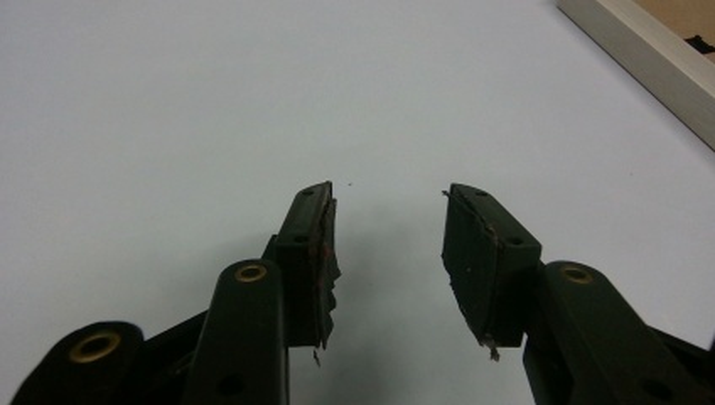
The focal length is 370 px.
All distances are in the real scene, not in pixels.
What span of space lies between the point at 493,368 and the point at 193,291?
0.116 metres

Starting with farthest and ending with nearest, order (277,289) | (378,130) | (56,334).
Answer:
1. (378,130)
2. (56,334)
3. (277,289)

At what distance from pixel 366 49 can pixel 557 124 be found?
0.384 feet

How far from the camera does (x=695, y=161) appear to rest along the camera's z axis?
0.184 meters

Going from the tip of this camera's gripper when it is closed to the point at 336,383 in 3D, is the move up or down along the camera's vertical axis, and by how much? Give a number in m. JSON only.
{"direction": "down", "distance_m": 0.055}

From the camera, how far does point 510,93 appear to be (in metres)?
0.207

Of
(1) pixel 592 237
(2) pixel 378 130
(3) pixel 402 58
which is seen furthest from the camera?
(3) pixel 402 58

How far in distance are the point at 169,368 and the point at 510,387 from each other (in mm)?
113

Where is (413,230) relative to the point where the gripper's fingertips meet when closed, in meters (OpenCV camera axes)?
(0.015, 0.004, 0.045)

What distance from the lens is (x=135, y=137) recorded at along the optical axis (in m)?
0.181

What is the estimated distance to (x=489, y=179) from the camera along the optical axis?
175 millimetres

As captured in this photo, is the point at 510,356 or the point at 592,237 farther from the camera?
the point at 592,237

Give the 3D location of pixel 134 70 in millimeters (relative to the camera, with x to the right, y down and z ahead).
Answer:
(-128, -76, 208)

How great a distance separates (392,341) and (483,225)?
0.071 metres

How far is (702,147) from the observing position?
0.621ft

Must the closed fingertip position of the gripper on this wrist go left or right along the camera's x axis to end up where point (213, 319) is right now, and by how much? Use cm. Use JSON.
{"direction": "left", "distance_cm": 3.3}

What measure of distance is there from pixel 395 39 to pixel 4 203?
0.217 m

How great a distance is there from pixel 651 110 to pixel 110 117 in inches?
11.53

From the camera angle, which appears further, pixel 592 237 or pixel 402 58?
pixel 402 58

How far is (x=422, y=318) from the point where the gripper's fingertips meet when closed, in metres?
0.047

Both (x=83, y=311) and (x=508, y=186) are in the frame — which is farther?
(x=508, y=186)

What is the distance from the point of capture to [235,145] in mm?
181

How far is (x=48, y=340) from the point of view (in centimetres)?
13.0

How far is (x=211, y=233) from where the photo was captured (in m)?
0.155

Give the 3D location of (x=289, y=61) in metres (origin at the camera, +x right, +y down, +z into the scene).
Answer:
(-0.040, -0.083, 0.216)

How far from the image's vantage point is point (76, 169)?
0.170 metres

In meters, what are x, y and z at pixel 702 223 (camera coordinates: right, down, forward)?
(0.156, 0.009, 0.164)
